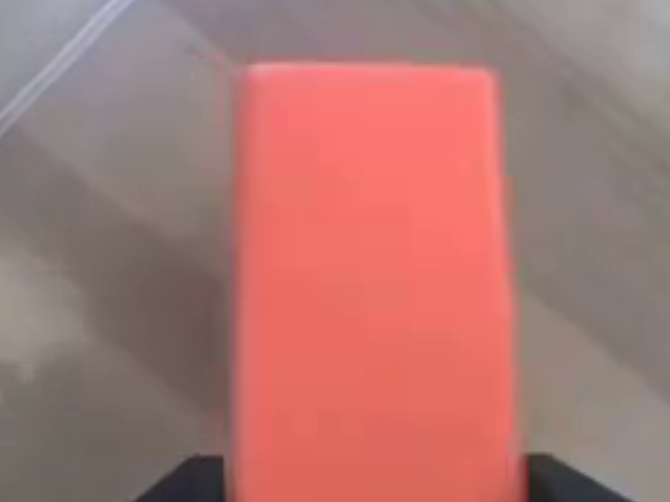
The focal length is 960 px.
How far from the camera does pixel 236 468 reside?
0.317ft

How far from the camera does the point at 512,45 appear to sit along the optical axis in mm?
151

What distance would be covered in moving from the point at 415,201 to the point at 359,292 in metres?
0.012

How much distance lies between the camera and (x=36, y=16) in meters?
0.139

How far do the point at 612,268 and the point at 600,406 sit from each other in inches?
0.87

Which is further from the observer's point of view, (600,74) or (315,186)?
(600,74)

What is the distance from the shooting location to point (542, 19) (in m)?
0.152

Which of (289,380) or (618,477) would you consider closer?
(289,380)

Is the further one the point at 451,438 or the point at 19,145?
the point at 19,145

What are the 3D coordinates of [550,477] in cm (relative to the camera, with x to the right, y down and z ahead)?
(2.2, 2.4, 9.8)

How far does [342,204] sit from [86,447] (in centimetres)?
6.0

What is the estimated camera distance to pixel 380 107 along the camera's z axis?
0.110 metres

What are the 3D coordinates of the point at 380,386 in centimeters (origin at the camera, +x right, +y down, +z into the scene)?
(0.5, 1.4, 10.1)

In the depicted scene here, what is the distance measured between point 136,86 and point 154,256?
0.025 meters

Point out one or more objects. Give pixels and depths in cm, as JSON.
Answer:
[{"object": "red bar-shaped block", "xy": [365, 344], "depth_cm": 10.2}]

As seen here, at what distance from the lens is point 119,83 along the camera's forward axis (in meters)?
0.140

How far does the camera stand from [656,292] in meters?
0.155

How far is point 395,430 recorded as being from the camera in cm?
9.9
